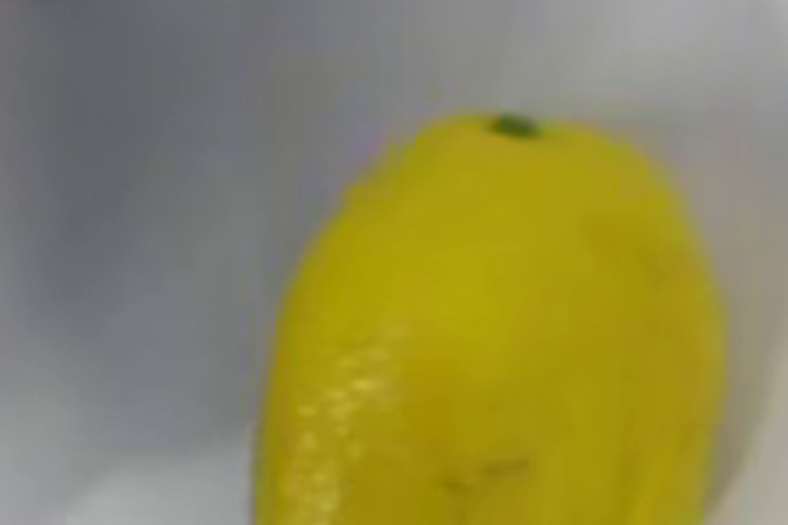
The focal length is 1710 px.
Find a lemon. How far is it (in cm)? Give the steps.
Pixel: (485, 446)
Edge pixels: (266, 403), (710, 482)
Size in the image = sqrt((710 - 266)^2 + (482 - 403)^2) = 451 px
Physical size: about 4.8 cm
Distance = focal length * physical size / size in the image = 1710 * 4.8 / 451 = 18.2 cm
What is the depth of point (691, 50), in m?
0.202
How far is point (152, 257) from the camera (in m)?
0.236
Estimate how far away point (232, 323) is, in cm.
23.2
